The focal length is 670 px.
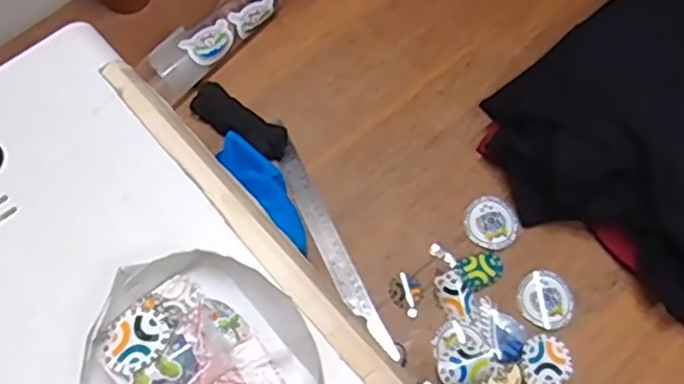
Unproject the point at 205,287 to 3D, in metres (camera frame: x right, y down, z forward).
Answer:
(-0.116, 0.081, 0.566)

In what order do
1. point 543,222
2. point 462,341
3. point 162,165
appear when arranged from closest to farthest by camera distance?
point 162,165 → point 462,341 → point 543,222

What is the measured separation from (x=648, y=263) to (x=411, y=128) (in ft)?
1.01

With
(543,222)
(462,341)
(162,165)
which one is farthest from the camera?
(543,222)

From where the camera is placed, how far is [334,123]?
0.83 meters

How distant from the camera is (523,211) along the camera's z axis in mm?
787

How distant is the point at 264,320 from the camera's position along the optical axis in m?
0.56

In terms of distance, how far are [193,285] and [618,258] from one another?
18.72 inches

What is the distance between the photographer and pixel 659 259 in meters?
0.72

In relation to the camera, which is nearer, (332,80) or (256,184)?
(256,184)

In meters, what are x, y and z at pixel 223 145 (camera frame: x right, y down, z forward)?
(-0.137, -0.054, 0.778)

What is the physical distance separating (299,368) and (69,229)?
0.783ft

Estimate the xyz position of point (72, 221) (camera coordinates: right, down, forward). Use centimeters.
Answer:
(-24.0, 2.6, 59.5)

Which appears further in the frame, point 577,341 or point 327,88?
point 327,88

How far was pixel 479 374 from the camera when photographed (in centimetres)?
69.8

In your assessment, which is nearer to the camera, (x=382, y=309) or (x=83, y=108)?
(x=83, y=108)

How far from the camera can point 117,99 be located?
64.2 centimetres

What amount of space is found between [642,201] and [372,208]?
0.29 m

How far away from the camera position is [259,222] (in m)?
0.60

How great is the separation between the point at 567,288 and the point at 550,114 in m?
0.19

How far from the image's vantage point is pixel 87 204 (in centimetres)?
60.2

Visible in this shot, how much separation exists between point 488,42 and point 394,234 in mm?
305

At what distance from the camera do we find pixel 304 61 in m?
0.87
